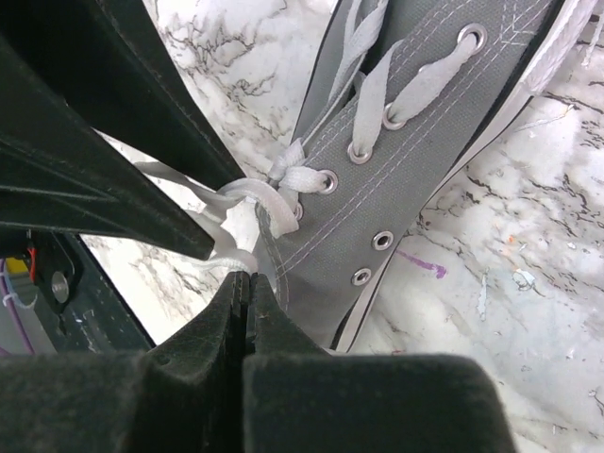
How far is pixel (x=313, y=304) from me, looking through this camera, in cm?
16.3 centimeters
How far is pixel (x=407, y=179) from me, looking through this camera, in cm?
15.0 centimeters
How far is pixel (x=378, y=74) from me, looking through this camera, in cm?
13.8 centimeters
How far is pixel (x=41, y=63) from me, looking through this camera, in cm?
12.6 centimeters
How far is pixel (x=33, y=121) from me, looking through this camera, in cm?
9.0 centimeters
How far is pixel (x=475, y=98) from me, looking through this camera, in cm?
14.2 centimeters
